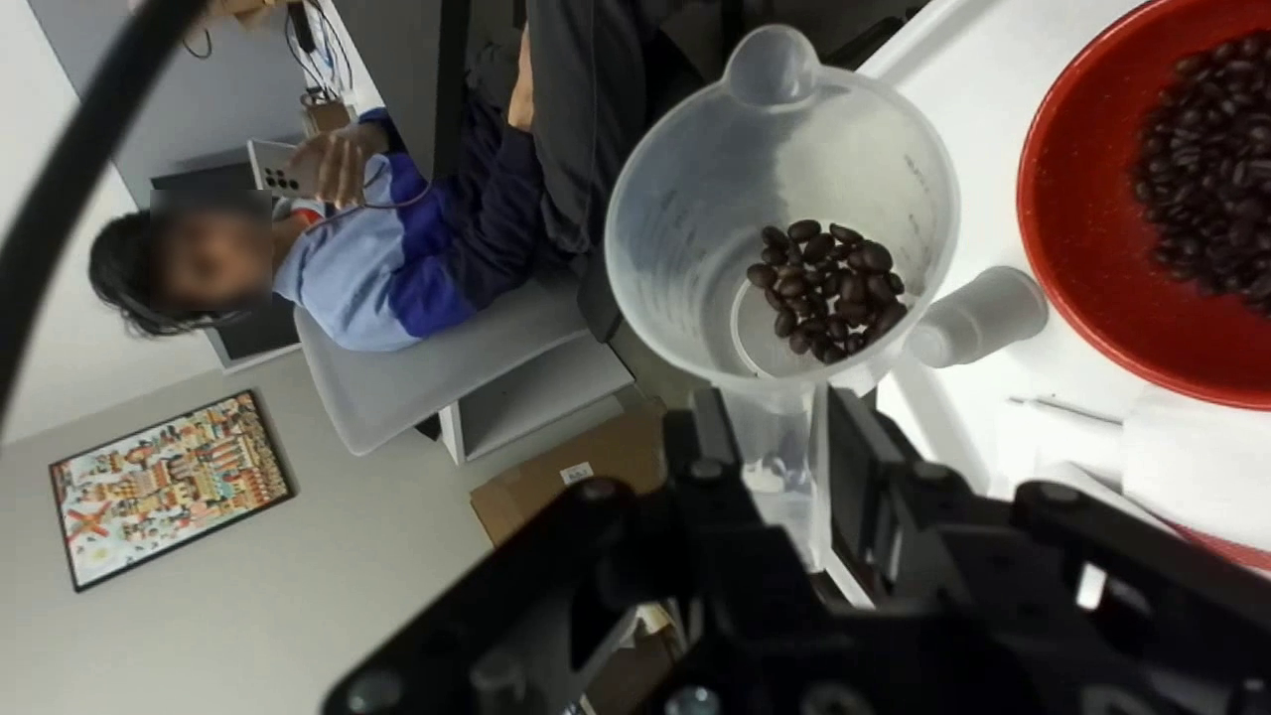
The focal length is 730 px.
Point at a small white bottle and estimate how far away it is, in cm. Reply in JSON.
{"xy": [990, 314], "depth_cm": 40.2}
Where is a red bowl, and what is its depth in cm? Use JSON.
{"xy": [1185, 339], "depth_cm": 31.6}
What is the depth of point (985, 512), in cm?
11.6
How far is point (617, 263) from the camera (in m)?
0.182
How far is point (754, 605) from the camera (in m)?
0.090
